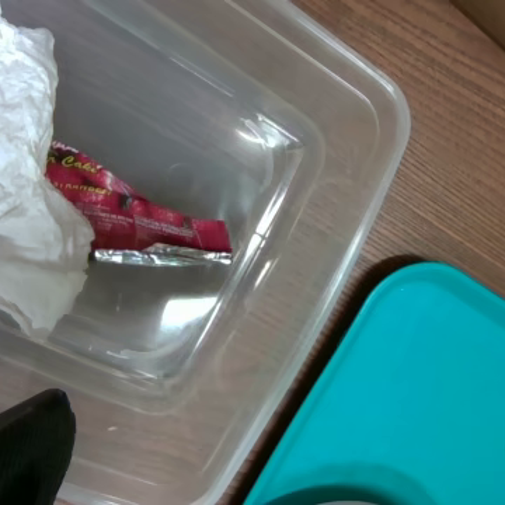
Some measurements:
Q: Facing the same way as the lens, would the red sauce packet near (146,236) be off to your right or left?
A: left
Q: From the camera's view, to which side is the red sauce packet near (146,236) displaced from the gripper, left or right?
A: left
